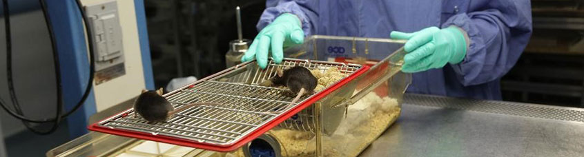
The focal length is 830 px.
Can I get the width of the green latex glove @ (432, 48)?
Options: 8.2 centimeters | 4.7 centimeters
8.2 centimeters
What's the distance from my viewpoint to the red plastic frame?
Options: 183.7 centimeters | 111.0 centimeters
111.0 centimeters
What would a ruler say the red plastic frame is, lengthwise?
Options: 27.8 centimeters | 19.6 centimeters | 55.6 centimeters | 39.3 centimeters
39.3 centimeters
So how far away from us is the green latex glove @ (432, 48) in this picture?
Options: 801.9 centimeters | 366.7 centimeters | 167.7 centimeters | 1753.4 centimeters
167.7 centimeters
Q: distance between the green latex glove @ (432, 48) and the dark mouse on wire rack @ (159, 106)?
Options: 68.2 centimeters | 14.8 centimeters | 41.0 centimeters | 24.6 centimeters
68.2 centimeters
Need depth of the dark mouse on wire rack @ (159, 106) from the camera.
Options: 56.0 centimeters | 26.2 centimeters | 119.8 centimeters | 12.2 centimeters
119.8 centimeters
